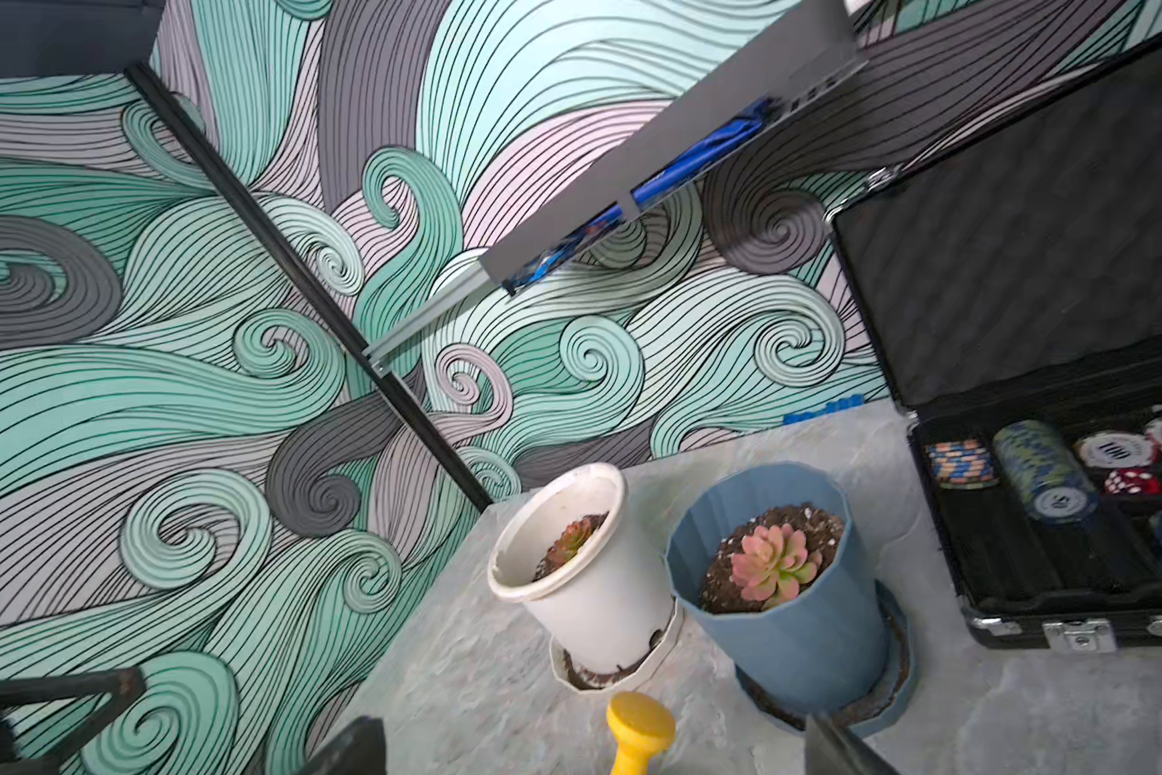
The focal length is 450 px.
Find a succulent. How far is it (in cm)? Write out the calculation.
Location: (778, 566)
Endpoints: (741, 591), (805, 537)
Apparent span = √((805 - 741)² + (591 - 537)²) = 84 px
Physical span ≈ 5.8 cm
Depth = focal length × physical span / apparent span = 450 × 5.8 / 84 = 31.1 cm
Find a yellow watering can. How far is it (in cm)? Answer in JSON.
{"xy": [640, 719], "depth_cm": 29.0}
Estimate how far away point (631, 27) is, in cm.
48.0
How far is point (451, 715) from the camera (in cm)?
50.8
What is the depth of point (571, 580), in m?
0.411
